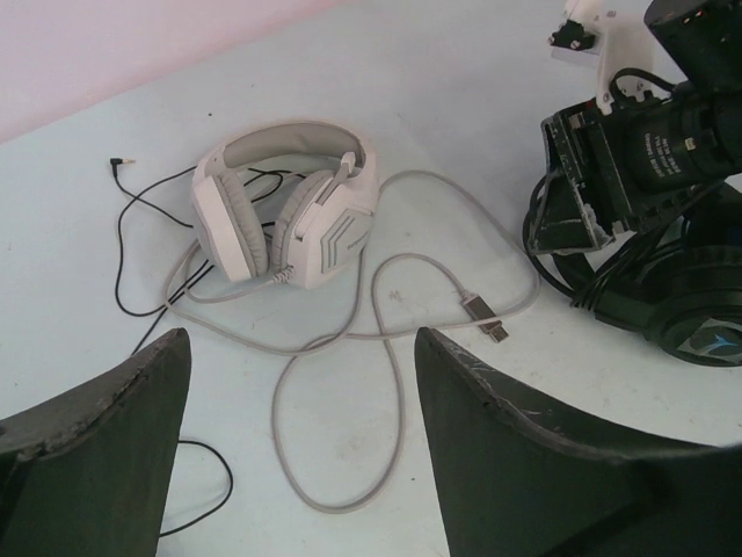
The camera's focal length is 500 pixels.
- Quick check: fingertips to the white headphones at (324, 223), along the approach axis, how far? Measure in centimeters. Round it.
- Around 21 centimeters.
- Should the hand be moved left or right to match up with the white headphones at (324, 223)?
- Right.
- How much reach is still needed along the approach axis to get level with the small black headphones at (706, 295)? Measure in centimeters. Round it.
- Around 13 centimeters.
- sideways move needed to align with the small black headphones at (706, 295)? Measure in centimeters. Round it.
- 28 centimeters right.
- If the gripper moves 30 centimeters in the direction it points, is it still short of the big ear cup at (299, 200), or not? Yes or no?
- No.
